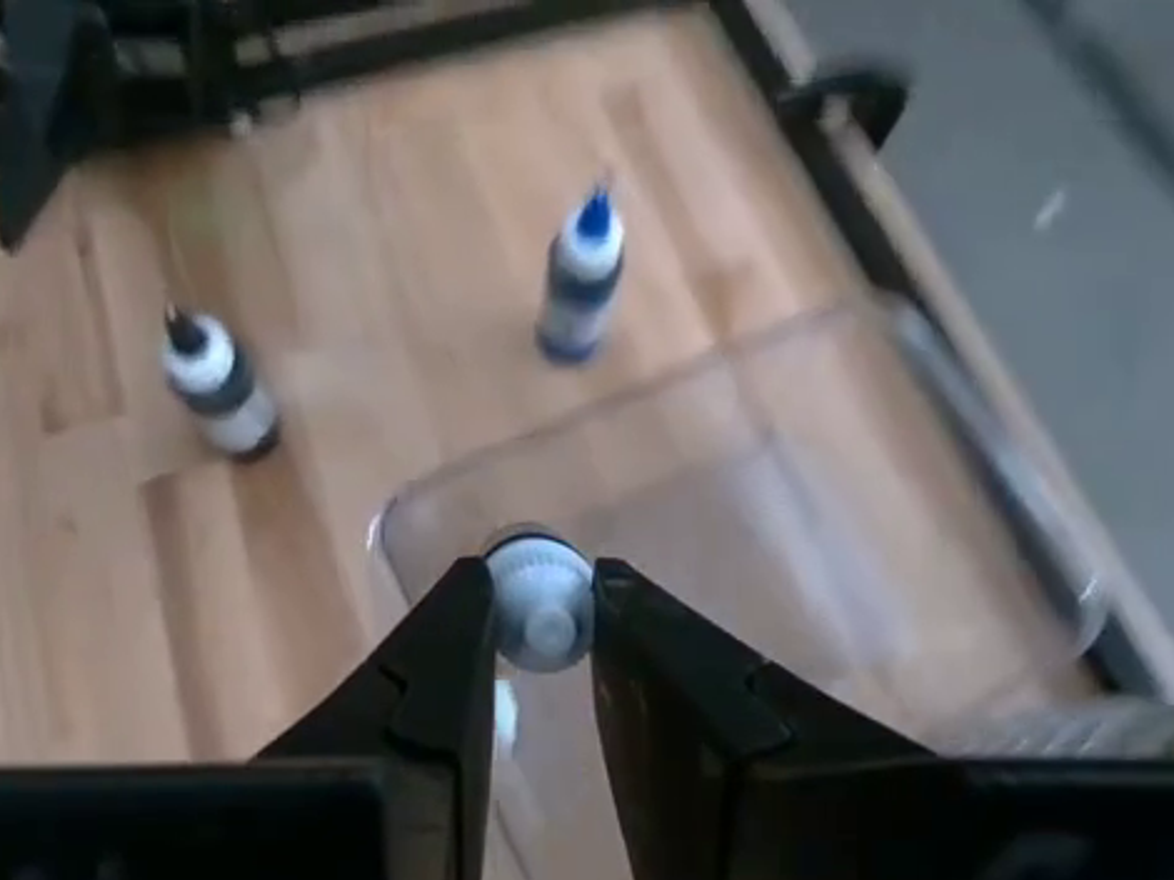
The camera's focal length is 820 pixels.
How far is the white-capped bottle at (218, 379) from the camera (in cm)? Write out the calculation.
Physical span ≈ 3.3 cm
Edge pixels: (184, 402), (249, 359)
Apparent span = sqrt((249 - 184)^2 + (402 - 359)^2) = 78 px
Distance = focal length * physical span / apparent span = 820 * 3.3 / 78 = 34.7 cm
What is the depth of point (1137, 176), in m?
1.551
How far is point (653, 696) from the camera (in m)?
0.076
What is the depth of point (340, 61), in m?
0.492
